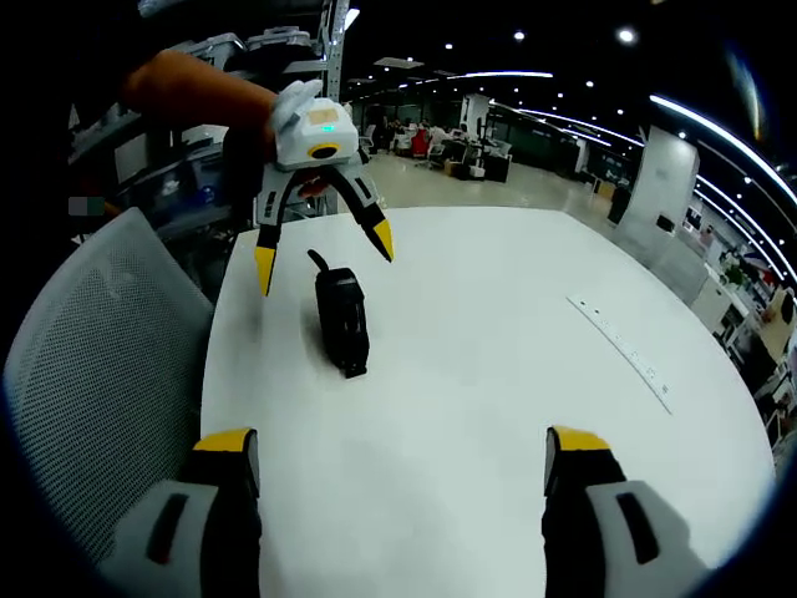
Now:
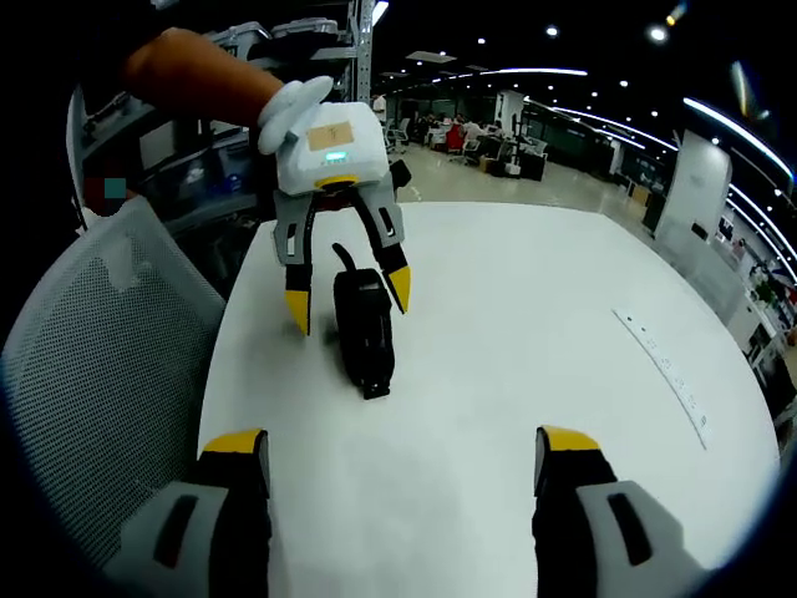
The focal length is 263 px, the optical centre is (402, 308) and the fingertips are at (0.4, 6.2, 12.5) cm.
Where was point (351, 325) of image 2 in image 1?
[332, 314]
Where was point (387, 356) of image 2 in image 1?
[363, 340]
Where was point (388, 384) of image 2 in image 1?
[365, 364]
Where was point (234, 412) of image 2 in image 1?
[223, 410]
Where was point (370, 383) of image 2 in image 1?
[350, 363]
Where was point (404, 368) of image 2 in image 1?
[378, 353]
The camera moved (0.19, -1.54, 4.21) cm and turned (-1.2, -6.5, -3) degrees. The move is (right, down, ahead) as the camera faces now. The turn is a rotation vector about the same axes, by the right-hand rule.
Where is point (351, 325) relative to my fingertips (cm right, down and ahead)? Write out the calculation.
Match in image 1: (332, 314)
Lens distortion: small
Without the rotation = (332, 314) rotated by (1.2, 6.5, 3) degrees = (363, 306)
Parallax in y = 306 - 325 = -19 px
Pixels from centre = 306 - 308 = -2 px
Depth = (focal length * move down - pixels from centre * move ahead) / parallax = (263 * (-1.54) - (-2) * 4.21) / (-19) = (-405.02 - (-8.42)) / (-19) = -396.6 / (-19) = 20.9 cm
Right of the camera = (x - centre x) * depth / focal length = (351 - 402) * 20.9 / 263 = -4.1 cm
Down from the camera = (y - centre y) * depth / focal length = (325 - 308) * 20.9 / 263 = 1.4 cm
From the fingertips = (right, down, depth) - fingertips = (-4.1, 1.4, 20.9) - (0.4, 6.2, 12.5) = (-4.5, -4.8, 8.4) cm
Would closing now pinch that exact spot? no
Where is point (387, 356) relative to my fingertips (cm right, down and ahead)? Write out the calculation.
Match in image 1: (363, 340)
Lens distortion: small
Without the rotation = (363, 340) rotated by (1.2, 6.5, 3) degrees = (392, 333)
Parallax in y = 333 - 356 = -23 px
Pixels from centre = 333 - 308 = 25 px
Depth = (focal length * move down - pixels from centre * move ahead) / parallax = (263 * (-1.54) - 25 * 4.21) / (-23) = (-405.02 - 105.25) / (-23) = -510.27 / (-23) = 22.2 cm
Right of the camera ~ -1.3 cm
Down from the camera ~ 4.2 cm
From the fingertips = (right, down, depth) - fingertips = (-1.3, 4.2, 22.2) - (0.4, 6.2, 12.5) = (-1.7, -2.0, 9.7) cm
Would closing now pinch that exact spot? no
